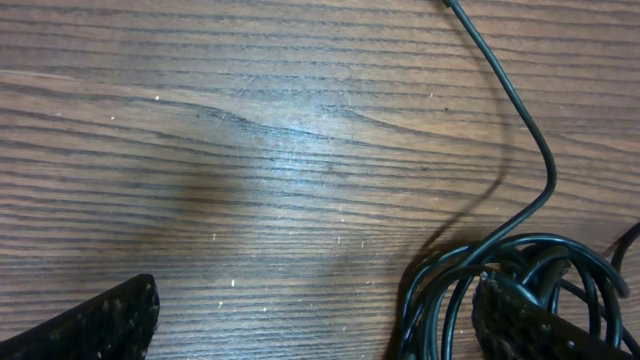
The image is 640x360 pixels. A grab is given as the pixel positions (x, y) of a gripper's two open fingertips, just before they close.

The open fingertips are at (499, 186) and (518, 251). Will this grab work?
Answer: Yes

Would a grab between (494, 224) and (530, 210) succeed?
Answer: No

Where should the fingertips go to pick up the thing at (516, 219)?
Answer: [[506, 195], [519, 239]]

